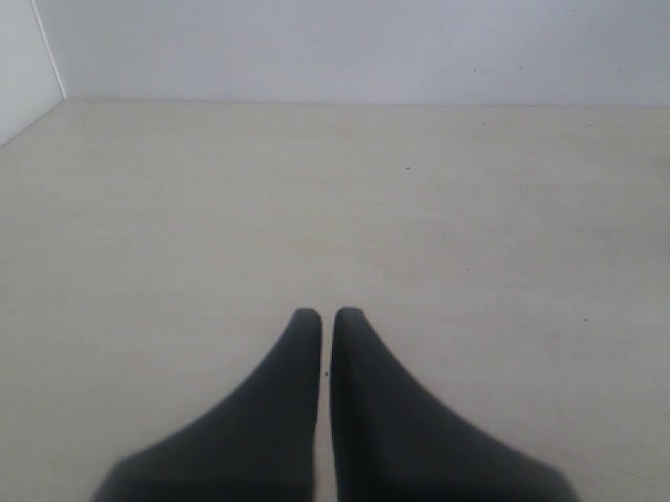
Distance from camera: which is greater, the spot at (313, 181) or the spot at (191, 333)?
=> spot at (313, 181)
Estimate the distance from the camera to the spot at (633, 477). I need it in m. Number only.
=> 0.266
Checking: how far is the spot at (603, 48) from my camera right now (m)? Number only.
=> 0.600
Between the spot at (602, 76) and the spot at (602, 242), what's closest to the camera?
=> spot at (602, 242)
From this vantage point, how far off is the spot at (583, 302) (m)? Number only.
=> 0.370
